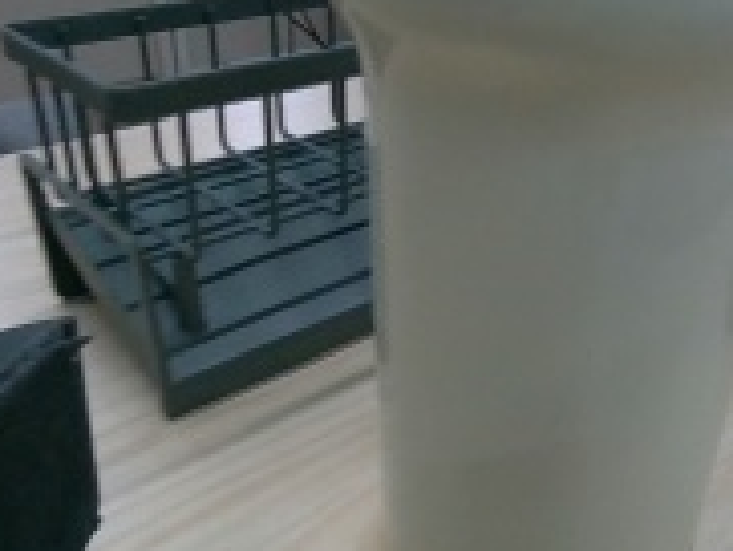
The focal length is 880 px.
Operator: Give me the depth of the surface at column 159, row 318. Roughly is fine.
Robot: 0.26 m
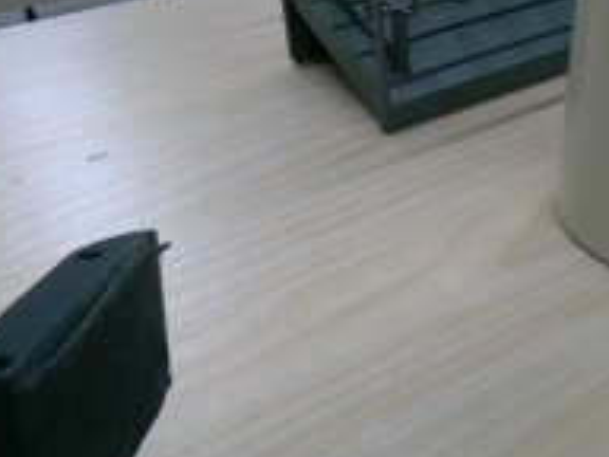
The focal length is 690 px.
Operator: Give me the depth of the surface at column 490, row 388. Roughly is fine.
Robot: 0.18 m
